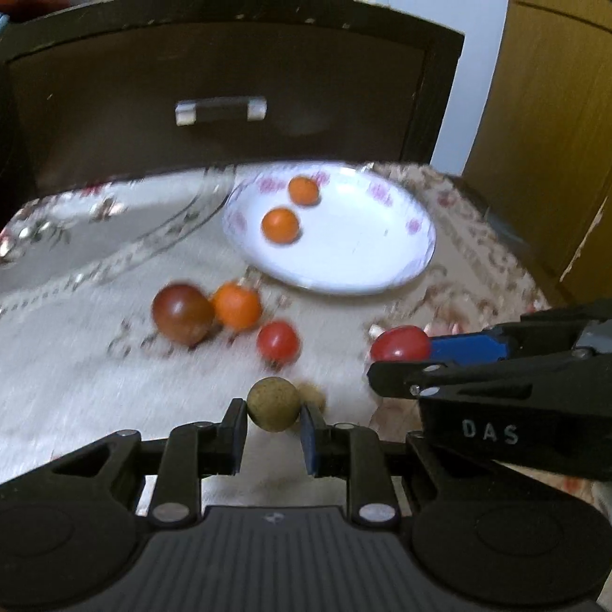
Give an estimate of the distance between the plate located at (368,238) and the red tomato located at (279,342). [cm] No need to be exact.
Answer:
15 centimeters or so.
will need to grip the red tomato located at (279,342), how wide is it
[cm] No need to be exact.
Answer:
It measures about 3 centimeters.
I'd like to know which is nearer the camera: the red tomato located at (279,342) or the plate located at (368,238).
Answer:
It looks like the red tomato is nearer.
